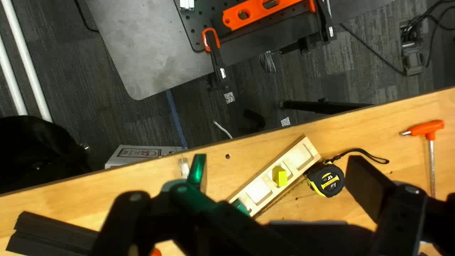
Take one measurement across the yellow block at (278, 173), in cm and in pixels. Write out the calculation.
Actual span: about 3.8 cm
Edges: (276, 166), (282, 186)
Apparent span = sqrt((282 - 276)^2 + (186 - 166)^2) = 21 px
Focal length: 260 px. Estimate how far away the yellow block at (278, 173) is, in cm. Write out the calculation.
Depth = focal length * actual span / apparent span = 260 * 3.8 / 21 = 47.0 cm
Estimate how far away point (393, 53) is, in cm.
147.6
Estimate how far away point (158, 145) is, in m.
1.304
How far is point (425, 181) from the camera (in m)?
0.564
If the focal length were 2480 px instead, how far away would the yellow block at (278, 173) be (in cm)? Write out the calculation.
Depth = focal length * actual span / apparent span = 2480 * 3.8 / 21 = 448.8 cm
